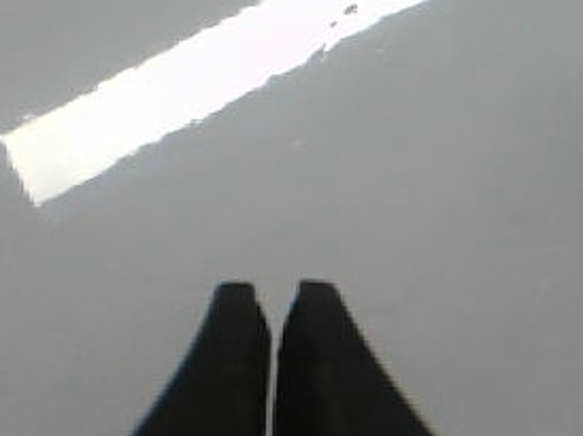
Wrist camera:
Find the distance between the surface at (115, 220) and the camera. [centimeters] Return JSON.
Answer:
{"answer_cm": 32.2}
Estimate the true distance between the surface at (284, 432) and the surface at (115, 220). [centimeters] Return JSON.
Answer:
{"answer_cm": 23.0}
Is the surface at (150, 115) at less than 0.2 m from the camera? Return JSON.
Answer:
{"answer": false}
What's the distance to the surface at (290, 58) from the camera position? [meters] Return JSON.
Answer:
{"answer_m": 0.345}
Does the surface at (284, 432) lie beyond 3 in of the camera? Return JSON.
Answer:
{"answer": true}
